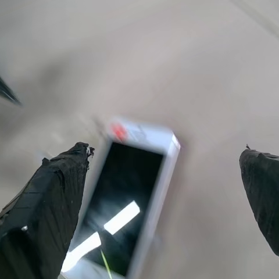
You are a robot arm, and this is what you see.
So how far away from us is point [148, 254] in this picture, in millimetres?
roughly 142 millimetres
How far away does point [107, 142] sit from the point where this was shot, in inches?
roughly 6.8 inches
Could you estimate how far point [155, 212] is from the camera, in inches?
roughly 5.9 inches
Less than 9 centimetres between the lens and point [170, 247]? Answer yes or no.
no
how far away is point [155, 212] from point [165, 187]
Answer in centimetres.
roughly 1.7 centimetres
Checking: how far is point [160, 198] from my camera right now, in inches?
roughly 5.9 inches
